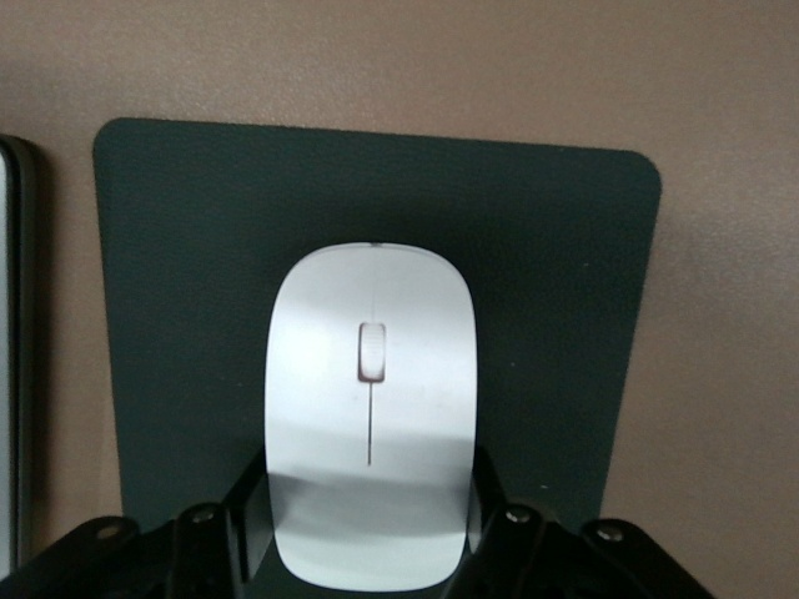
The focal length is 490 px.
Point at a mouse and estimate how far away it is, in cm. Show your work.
Location: (370, 386)
Endpoints: (265, 416), (476, 416)
Apparent span = 476 - 265 = 211 px
True span ≈ 6.0 cm
Depth = focal length × true span / apparent span = 490 × 6.0 / 211 = 13.9 cm
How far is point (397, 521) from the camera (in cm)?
14.7
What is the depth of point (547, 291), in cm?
14.6
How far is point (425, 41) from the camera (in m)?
0.131
